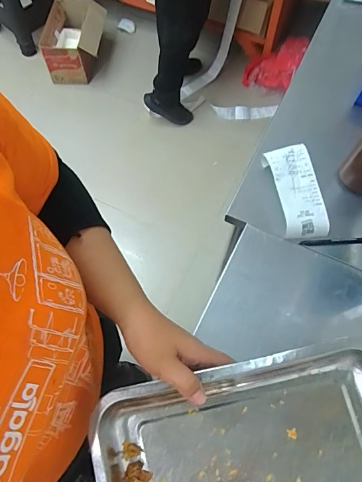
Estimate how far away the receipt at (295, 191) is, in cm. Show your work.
Opposite edges: (281, 148), (311, 238)
Physical size ≈ 17.5 cm
Apparent size = √((311 - 281)² + (238 - 148)²) = 95 px
Focal length ≈ 370 px
Distance from the camera = focal length · physical size / apparent size = 370 · 17.5 / 95 = 68.2 cm
